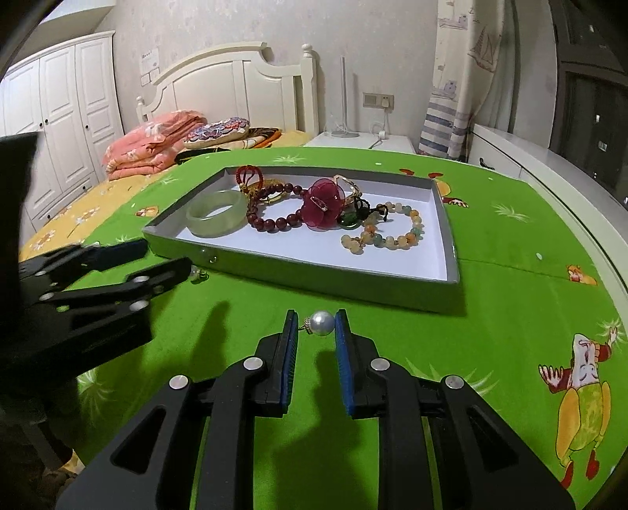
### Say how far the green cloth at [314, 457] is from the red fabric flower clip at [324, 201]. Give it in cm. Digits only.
20.6

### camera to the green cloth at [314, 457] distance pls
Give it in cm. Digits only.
9.4

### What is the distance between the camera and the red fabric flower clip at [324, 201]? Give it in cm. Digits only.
22.6

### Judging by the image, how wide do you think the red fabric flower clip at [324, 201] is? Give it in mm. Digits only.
39

